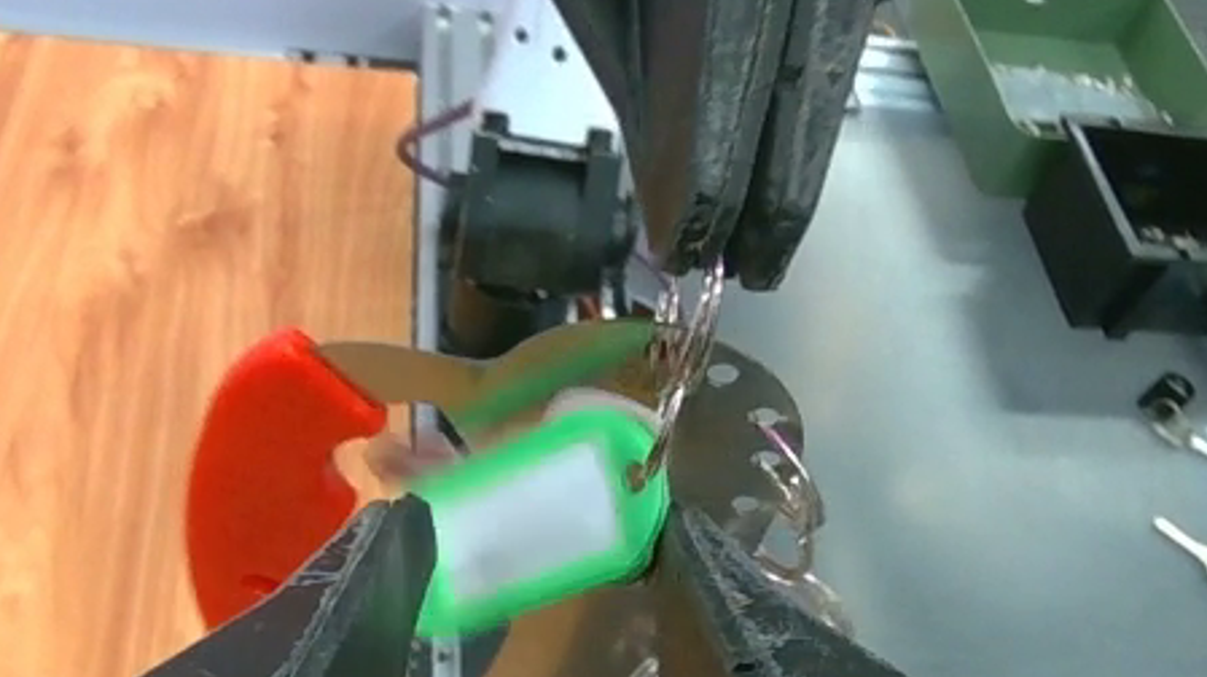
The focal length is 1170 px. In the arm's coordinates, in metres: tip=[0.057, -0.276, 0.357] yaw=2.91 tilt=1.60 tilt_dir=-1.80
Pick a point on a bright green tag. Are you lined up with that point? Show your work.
Bright green tag: at (547, 527)
Where the gripper would land if lowered straight down: (500, 652)
Offset right in the image: about 0.002 m
Offset up in the image: about -0.001 m
Image right, in the arm's axes = (cos(yaw), sin(yaw)) = (cos(2.91), sin(2.91)) = (-0.973, 0.230)
Image up, in the arm's axes = (-sin(yaw), cos(yaw)) = (-0.230, -0.973)
Move = offset right * image right + offset up * image up = 0.002 * (-0.973, 0.230) + (-0.001) * (-0.230, -0.973) = (-0.002, 0.001) m
Target = tip + move = (0.057, -0.276) + (-0.002, 0.001) = (0.055, -0.275) m
Distance to move = sqrt((-0.002)^2 + 0.001^2) = 0.002 m
Lined up (within 0.02 m)? 0.002 < 0.02, so yes
